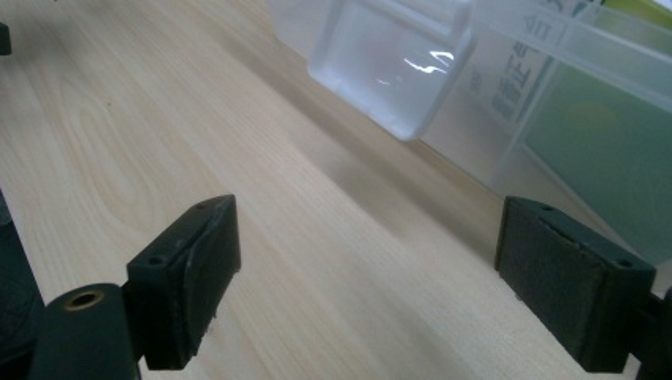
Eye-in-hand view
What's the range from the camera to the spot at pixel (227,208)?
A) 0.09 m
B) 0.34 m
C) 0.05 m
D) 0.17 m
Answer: A
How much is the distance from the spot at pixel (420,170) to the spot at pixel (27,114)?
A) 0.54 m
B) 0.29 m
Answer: B
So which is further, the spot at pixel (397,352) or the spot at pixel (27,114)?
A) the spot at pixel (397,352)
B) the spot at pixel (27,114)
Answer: B
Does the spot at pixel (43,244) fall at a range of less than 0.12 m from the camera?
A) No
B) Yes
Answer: A
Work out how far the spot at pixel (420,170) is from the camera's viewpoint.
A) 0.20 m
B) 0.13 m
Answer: A
